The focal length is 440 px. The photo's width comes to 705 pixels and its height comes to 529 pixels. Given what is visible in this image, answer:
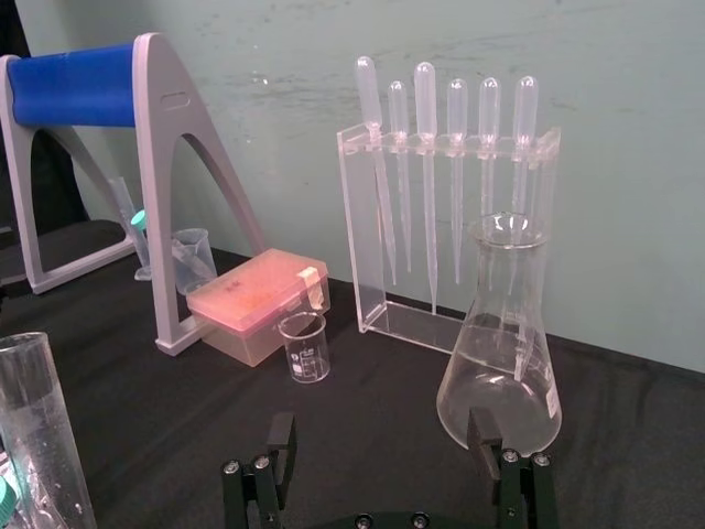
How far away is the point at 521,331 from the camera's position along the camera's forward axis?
0.26 metres

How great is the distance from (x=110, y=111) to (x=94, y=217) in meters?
1.11

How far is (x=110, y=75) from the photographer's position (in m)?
0.38

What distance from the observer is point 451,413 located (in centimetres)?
30.4

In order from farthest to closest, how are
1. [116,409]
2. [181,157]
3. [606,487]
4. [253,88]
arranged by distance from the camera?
[181,157], [253,88], [116,409], [606,487]

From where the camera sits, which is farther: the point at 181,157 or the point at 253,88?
the point at 181,157

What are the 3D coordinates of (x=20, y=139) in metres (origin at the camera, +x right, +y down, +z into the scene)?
(-0.401, -0.158, 0.512)

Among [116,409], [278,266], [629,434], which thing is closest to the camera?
[629,434]

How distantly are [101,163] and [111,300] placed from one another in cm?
89.9

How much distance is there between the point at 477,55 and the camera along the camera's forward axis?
0.56m

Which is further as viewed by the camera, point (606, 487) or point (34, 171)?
point (34, 171)

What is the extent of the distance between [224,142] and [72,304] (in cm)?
50.7

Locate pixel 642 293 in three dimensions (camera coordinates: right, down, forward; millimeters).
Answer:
(381, 30, 573)

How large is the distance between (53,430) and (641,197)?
605mm

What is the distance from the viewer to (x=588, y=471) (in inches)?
10.70

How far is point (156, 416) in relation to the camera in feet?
1.16

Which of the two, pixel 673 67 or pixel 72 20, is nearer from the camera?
pixel 673 67

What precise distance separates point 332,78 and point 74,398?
57.3 cm

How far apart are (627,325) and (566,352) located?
0.31 meters

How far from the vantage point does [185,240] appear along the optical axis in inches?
21.01

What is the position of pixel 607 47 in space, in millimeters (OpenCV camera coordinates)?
(279, -249, 477)

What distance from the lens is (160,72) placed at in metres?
0.35

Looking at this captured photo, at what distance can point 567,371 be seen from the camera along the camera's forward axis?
1.139 feet
